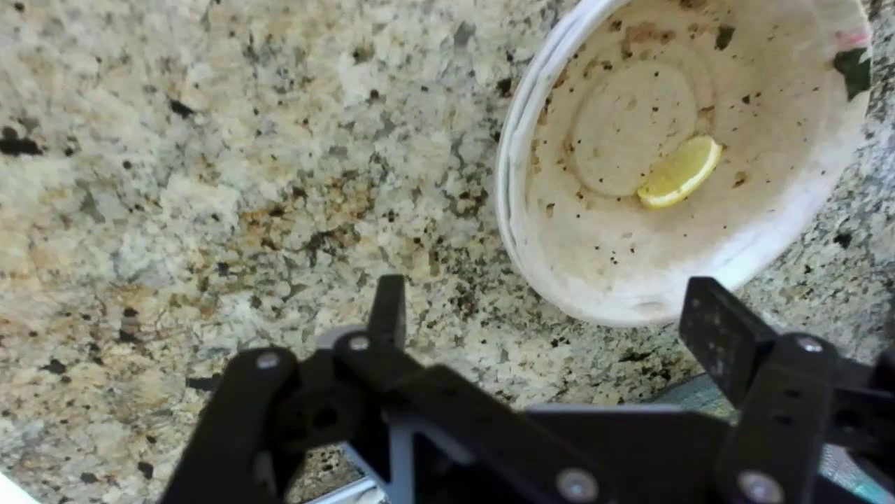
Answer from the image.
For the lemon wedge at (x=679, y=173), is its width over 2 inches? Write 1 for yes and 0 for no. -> 0
